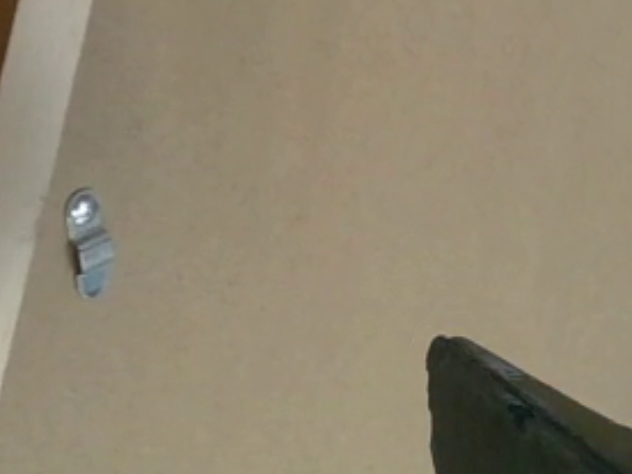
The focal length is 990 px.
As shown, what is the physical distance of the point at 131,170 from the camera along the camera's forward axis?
19.4 centimetres

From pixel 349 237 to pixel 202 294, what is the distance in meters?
0.053

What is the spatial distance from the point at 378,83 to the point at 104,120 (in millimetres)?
87

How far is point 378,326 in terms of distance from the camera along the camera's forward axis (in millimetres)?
288

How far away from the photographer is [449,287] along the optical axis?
31.4 cm

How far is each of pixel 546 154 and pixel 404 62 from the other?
97 mm

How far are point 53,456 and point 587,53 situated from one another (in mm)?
218

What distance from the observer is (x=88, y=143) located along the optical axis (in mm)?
183

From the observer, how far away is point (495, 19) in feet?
0.929

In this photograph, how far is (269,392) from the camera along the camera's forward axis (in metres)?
0.255

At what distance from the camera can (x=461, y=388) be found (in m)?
0.140

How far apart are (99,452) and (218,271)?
1.89 inches

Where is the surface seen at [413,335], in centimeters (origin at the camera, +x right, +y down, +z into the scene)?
(2.7, 3.0, 30.6)

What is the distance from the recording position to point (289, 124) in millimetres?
228

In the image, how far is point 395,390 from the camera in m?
0.309

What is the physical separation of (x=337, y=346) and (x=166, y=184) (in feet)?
0.298

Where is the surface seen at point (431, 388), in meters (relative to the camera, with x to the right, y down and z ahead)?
(0.016, 0.023, 0.153)

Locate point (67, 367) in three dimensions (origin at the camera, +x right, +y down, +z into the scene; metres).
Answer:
(-0.051, 0.027, 0.197)
